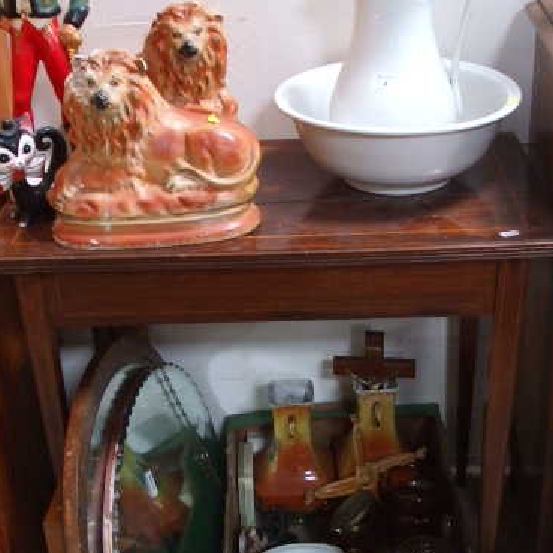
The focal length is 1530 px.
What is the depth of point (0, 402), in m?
2.40
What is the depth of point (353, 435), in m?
2.66
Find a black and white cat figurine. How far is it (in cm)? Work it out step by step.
Position in the image: (23, 163)
Opposite edges: (9, 118), (38, 214)
Span in pixels = sqrt((38 - 9)^2 + (214 - 118)^2) = 100 px
True span ≈ 14.3 cm
Depth = focal length * true span / span in pixels = 1530 * 14.3 / 100 = 218.8 cm
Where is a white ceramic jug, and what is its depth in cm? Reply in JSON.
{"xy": [396, 50], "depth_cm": 219.6}
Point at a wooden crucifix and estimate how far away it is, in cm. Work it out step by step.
Position in the image: (374, 363)
Opposite edges: (334, 362), (416, 363)
Span in pixels = sqrt((416 - 334)^2 + (363 - 362)^2) = 82 px
True span ≈ 14.2 cm
Depth = focal length * true span / span in pixels = 1530 * 14.2 / 82 = 265.0 cm
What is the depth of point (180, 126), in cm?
212.4
